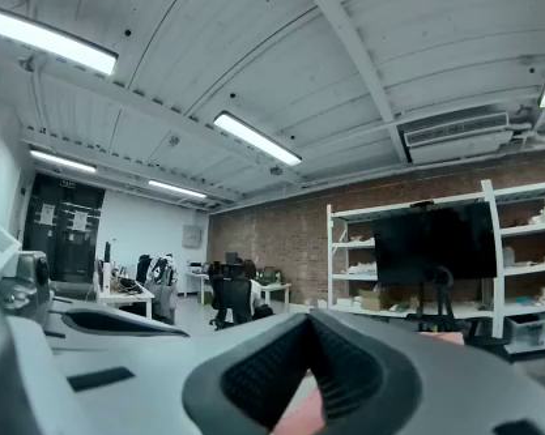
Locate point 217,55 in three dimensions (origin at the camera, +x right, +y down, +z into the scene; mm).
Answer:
(-516, -1349, 1391)

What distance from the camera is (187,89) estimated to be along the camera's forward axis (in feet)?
5.851

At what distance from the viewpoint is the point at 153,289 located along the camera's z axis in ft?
7.529

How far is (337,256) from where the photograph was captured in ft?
9.965

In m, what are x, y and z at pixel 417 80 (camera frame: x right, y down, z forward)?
(1.298, -1.305, 1.289)

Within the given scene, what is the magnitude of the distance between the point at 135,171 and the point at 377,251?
4187 millimetres

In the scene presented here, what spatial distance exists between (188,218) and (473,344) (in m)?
6.278

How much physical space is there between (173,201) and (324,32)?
5.029m

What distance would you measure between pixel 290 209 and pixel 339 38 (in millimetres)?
3037

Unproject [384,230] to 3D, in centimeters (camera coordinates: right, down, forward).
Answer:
(120.1, 14.8, 189.6)

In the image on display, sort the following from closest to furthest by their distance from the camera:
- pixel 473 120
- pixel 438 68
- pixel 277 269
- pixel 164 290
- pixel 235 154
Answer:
pixel 438 68 → pixel 473 120 → pixel 164 290 → pixel 235 154 → pixel 277 269

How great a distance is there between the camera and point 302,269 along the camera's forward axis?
3500mm

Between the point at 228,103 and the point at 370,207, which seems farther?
the point at 370,207

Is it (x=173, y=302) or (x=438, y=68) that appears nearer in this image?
(x=438, y=68)

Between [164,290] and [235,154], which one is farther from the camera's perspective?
[235,154]

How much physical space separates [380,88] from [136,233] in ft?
18.625

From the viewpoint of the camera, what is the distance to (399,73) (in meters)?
1.292

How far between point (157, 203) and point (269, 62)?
4.850 metres

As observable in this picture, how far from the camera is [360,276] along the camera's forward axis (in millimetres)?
2208

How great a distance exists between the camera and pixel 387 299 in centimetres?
204.8

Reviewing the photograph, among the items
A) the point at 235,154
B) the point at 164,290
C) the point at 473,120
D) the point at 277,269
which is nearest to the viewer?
the point at 473,120

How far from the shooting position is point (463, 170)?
6.185 feet

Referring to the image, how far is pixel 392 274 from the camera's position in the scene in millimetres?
1777
